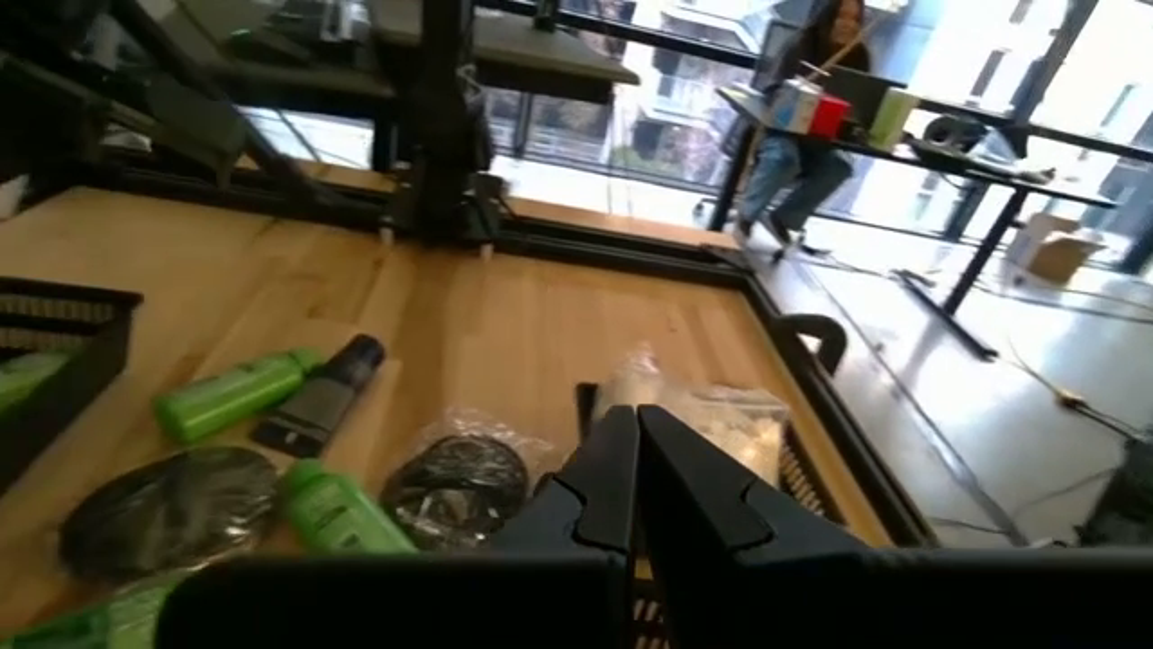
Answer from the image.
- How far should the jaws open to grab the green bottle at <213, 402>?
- 1.2 inches
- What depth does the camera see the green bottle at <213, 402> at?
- 14.0 inches
